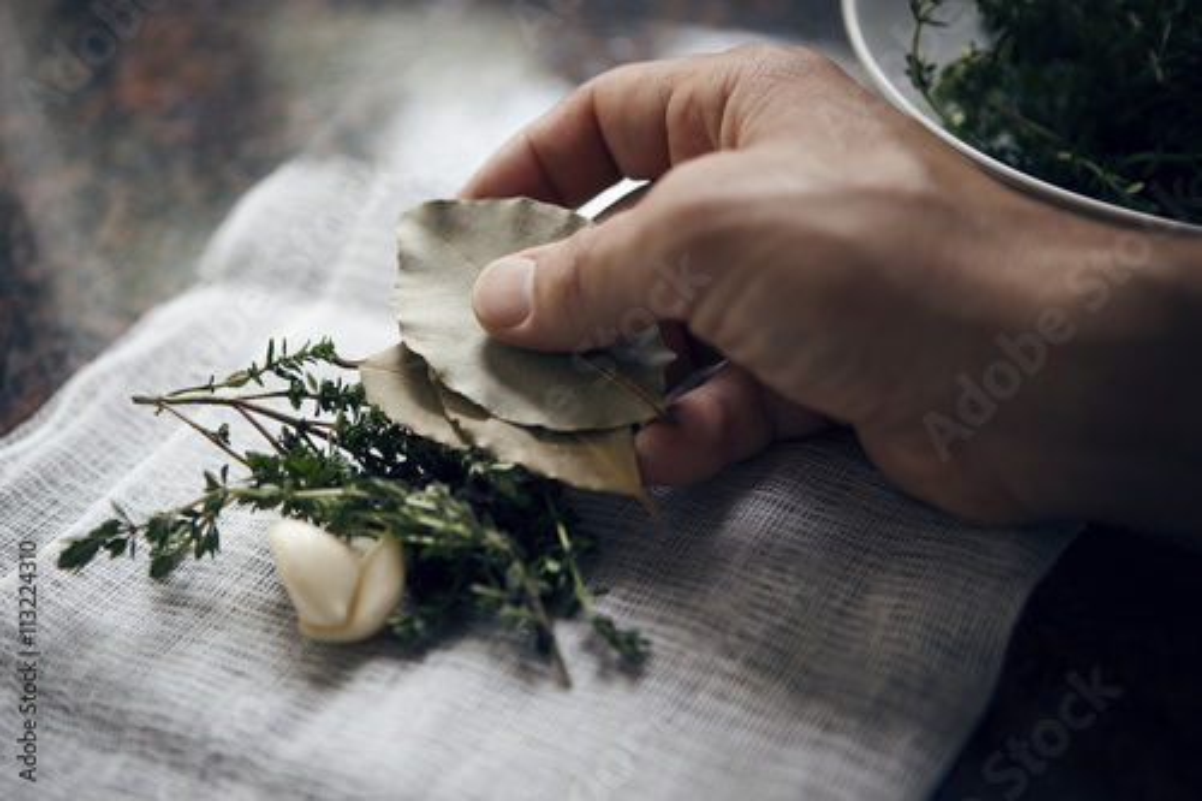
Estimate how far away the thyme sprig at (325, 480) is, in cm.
26.4
